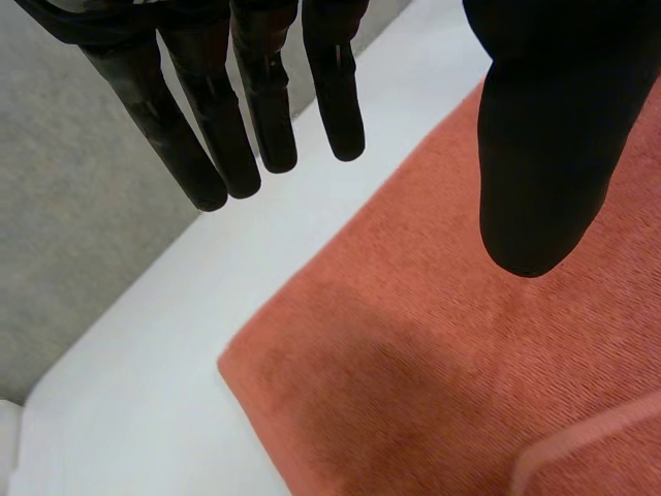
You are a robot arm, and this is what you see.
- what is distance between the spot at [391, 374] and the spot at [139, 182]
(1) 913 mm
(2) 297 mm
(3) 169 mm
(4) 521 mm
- 4
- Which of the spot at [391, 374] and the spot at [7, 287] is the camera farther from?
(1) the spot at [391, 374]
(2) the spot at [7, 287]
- 2
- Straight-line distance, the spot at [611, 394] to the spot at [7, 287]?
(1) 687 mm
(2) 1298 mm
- 1
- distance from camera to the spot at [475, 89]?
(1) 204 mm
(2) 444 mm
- 2
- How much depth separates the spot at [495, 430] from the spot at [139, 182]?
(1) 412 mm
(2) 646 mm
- 1
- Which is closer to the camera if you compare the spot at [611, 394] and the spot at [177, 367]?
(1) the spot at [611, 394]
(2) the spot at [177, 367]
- 1
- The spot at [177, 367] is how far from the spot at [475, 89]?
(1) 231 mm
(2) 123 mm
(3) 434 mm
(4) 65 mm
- 3
